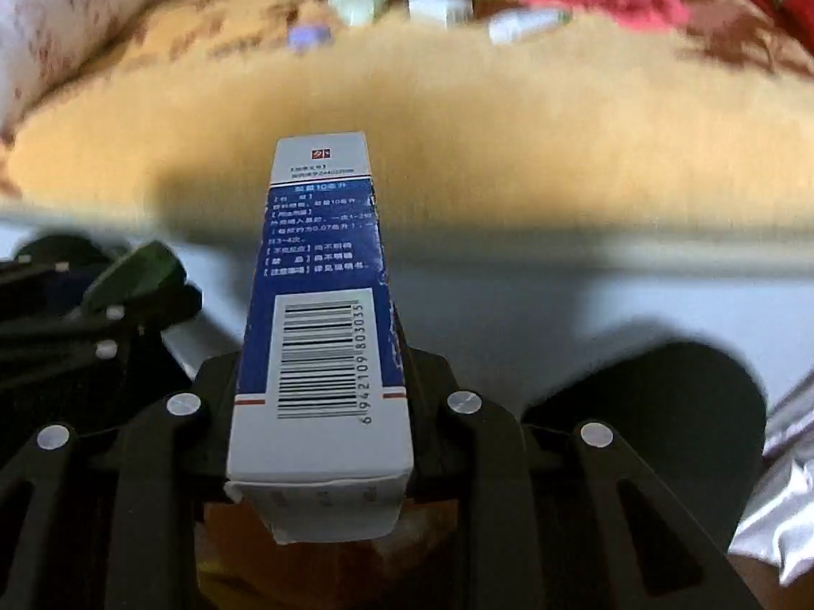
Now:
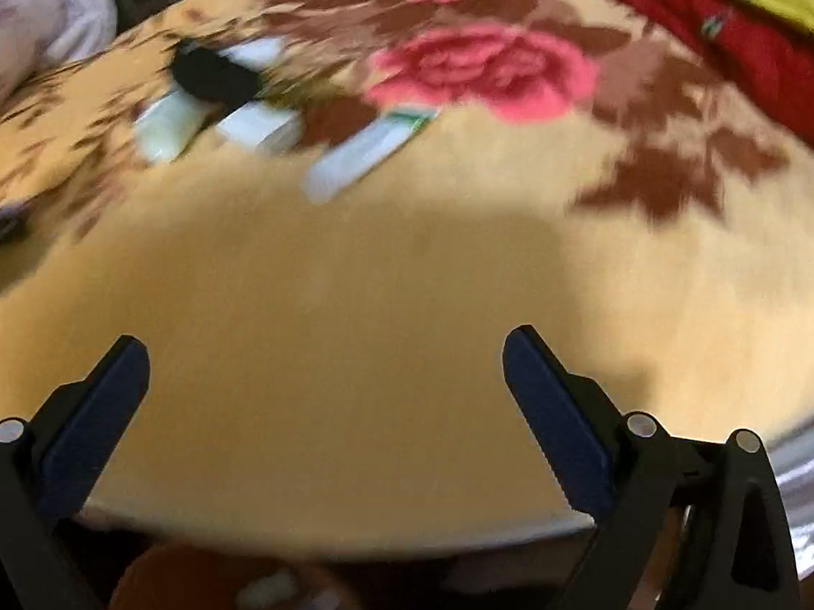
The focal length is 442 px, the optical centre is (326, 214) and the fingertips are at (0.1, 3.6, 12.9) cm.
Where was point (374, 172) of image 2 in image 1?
[538, 39]
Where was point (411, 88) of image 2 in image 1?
out of view
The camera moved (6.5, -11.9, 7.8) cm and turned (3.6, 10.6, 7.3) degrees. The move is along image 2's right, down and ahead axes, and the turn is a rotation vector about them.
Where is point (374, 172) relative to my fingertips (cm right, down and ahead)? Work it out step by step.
Same point in image 1: (538, 39)
Lens distortion: too large to triangulate
Depth ~ 27.2 cm
Right of the camera = (x - centre x) * depth / focal length = (374 - 326) * 27.2 / 442 = 3.0 cm
Down from the camera = (y - centre y) * depth / focal length = (172 - 214) * 27.2 / 442 = -2.6 cm
Offset = (right, down, depth) - fingertips = (3.0, -2.6, 27.2) - (0.1, 3.6, 12.9) = (2.9, -6.2, 14.3) cm
Between the fingers? no
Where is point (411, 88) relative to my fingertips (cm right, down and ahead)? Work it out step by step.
Same point in image 1: out of view, so can't triangulate
Depth ~ 34.8 cm
Right of the camera ~ 7.0 cm
Down from the camera ~ -10.4 cm
Offset = (right, down, depth) - fingertips = (7.0, -10.4, 34.8) - (0.1, 3.6, 12.9) = (6.9, -14.0, 21.9) cm
Between the fingers? no
